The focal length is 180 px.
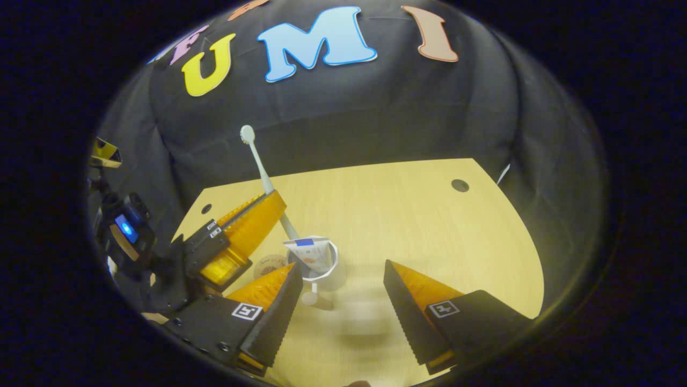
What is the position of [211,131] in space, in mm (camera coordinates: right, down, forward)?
(-573, -325, 523)

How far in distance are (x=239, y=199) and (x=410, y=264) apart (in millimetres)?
546

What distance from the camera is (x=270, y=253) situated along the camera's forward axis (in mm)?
339

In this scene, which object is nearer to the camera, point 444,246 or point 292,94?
point 444,246

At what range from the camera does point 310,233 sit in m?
0.370

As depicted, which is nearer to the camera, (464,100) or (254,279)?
(254,279)

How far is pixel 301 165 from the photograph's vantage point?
0.623 metres

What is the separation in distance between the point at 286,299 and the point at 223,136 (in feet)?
2.448

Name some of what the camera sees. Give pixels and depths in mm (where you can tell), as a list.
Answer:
- round wooden coaster (270, 264): 316 mm
- wooden desktop (402, 215): 363 mm
- toothpaste tube (308, 252): 170 mm
- white cup (324, 269)
- toothbrush (260, 164)

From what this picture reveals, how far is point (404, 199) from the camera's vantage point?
0.397 m

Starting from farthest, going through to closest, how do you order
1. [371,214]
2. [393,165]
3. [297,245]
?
[393,165]
[371,214]
[297,245]

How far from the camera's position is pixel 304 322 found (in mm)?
216

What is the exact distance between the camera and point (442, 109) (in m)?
0.434

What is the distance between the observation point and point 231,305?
0.060 metres

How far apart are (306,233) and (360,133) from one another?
1.267 ft

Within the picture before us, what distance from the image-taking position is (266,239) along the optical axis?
37.1 centimetres

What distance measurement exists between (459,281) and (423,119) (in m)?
0.525

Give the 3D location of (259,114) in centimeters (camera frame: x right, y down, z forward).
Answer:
(-30.0, -33.5, 48.7)
